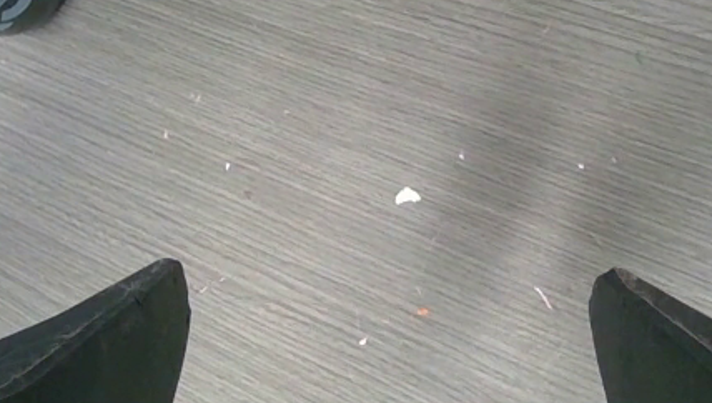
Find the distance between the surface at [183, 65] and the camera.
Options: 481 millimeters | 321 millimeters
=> 321 millimeters
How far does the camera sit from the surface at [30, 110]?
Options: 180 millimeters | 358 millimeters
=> 358 millimeters
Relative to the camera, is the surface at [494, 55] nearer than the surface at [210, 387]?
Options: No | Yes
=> Yes
